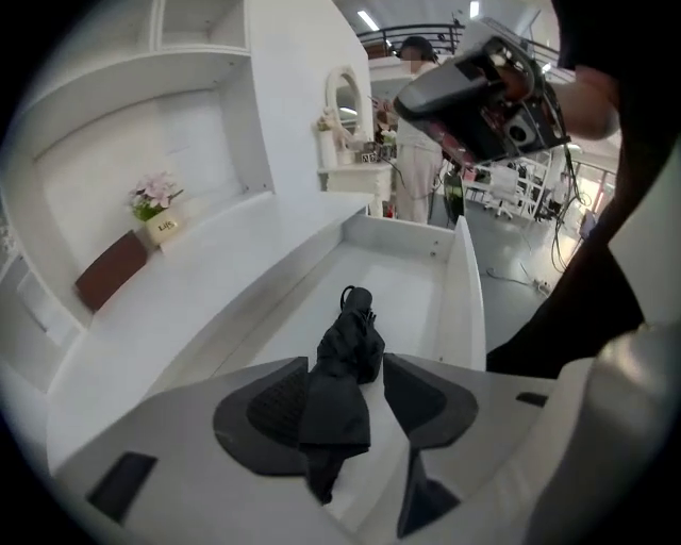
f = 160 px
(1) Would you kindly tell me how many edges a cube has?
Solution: A cube has twelve edges.
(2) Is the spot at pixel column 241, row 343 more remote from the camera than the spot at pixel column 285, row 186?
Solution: No.
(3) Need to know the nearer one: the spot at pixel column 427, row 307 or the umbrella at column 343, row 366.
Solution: The umbrella at column 343, row 366.
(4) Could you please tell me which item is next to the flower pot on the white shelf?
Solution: A brown, flat-sided object is next to the flower pot.
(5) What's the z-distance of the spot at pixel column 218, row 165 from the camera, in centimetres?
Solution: About 47.6 centimetres.
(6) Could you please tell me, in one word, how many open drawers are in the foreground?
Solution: One
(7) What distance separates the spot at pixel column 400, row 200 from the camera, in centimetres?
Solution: About 101.7 centimetres.
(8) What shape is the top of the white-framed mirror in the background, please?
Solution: The top of the mirror is arched.
